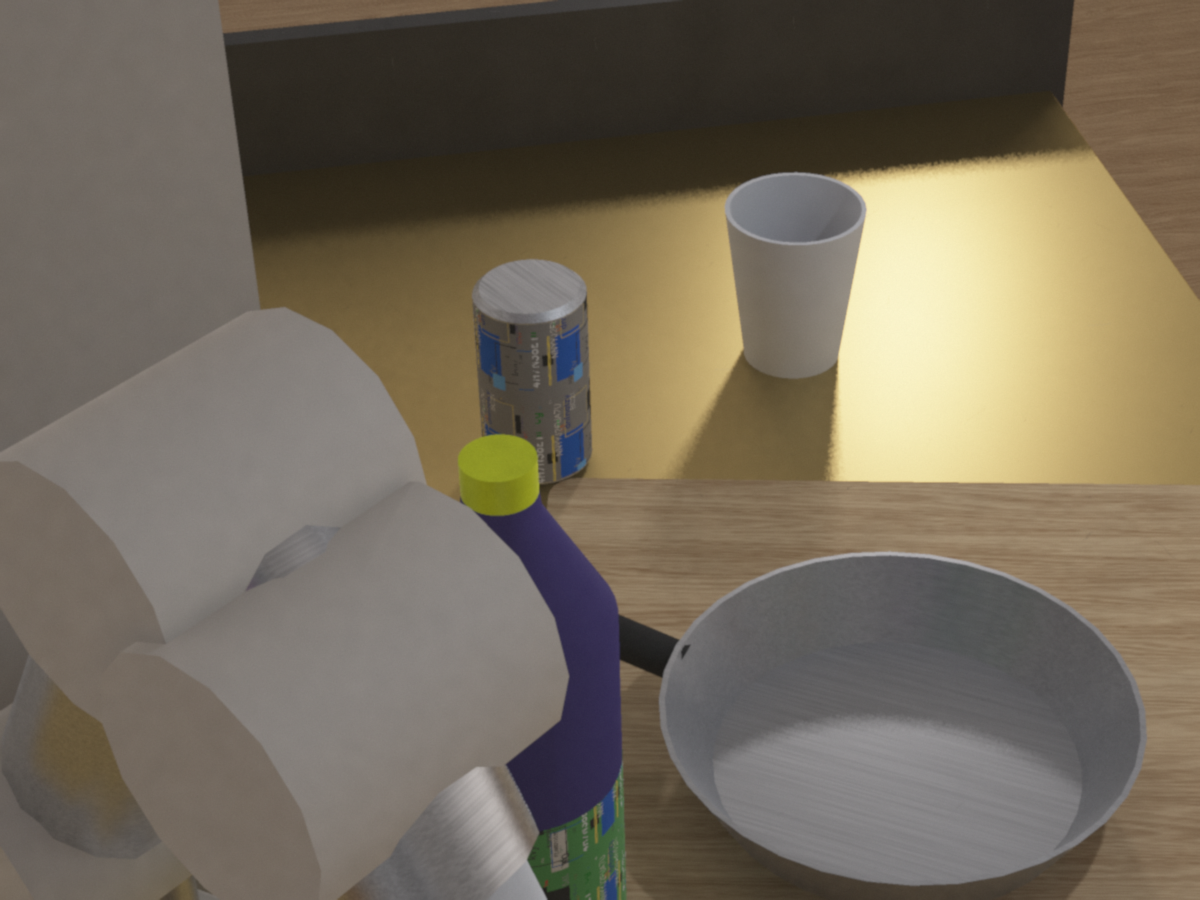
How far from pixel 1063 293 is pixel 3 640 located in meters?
0.798

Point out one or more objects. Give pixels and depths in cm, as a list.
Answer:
- pan (897,724): 117.5 cm
- can (535,362): 129.6 cm

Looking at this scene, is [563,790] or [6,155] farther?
[563,790]

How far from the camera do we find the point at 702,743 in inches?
45.46

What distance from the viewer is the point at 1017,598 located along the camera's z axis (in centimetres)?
120.1

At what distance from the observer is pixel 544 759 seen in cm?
89.2

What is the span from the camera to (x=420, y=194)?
64.33 inches

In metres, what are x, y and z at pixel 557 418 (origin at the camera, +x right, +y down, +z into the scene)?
(-0.025, -0.018, 1.323)

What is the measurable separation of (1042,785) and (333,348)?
53.9 centimetres

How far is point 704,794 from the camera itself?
1097 mm

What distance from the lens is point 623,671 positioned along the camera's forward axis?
121.9 centimetres

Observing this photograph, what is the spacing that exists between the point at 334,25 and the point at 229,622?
99.9cm

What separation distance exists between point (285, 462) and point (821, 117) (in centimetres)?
106.1

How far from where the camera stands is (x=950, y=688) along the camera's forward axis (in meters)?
1.196

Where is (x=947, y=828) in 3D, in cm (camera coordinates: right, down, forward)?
(17.1, 18.6, 111.6)

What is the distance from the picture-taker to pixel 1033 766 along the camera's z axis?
1.148 meters

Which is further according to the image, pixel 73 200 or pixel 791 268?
pixel 791 268
